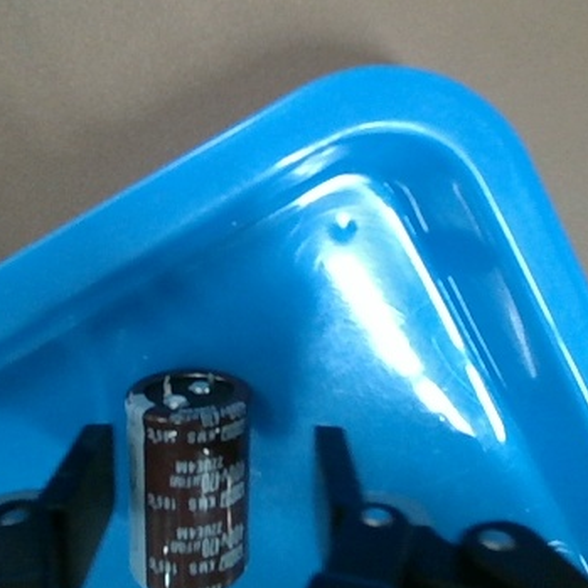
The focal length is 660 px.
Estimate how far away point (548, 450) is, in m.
0.17
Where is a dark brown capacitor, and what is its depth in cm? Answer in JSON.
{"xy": [189, 491], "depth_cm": 14.4}
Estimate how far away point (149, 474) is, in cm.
14.4
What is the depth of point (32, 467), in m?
0.17
